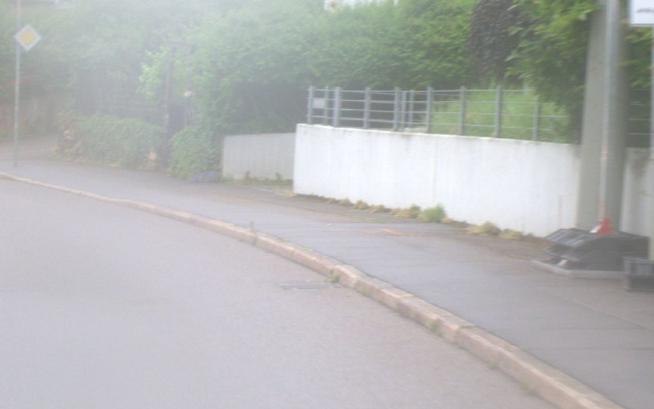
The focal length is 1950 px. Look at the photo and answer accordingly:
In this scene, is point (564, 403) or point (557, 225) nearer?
point (564, 403)

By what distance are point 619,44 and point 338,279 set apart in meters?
3.20

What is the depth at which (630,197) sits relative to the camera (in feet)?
55.2

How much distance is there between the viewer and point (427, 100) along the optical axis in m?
29.3

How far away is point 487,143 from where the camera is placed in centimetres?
2216

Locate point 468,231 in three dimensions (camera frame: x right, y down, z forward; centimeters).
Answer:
(157, 30, 2165)

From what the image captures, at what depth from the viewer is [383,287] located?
50.1 ft

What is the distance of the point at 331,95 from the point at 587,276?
19.1 m

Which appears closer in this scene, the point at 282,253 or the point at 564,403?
the point at 564,403

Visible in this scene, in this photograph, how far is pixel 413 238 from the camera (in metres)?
20.1

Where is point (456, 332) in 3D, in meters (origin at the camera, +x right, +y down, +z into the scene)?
(0.83, 0.82, 12.61)

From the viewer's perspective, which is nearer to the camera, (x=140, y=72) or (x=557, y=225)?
(x=557, y=225)

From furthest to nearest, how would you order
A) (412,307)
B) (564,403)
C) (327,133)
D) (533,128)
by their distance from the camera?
(327,133) > (533,128) > (412,307) > (564,403)

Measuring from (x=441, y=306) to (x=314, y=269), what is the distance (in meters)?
4.17

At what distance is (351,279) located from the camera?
53.7ft

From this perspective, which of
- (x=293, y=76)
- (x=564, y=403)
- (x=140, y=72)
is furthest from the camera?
(x=140, y=72)

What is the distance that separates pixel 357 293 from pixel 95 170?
74.7 ft

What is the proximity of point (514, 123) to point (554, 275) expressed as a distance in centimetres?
615

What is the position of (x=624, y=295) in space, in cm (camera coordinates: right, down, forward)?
(220, 67, 1444)

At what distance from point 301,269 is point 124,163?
22.2m

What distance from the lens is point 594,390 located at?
9.80 m

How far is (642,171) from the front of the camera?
17248mm

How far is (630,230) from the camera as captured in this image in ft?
53.1
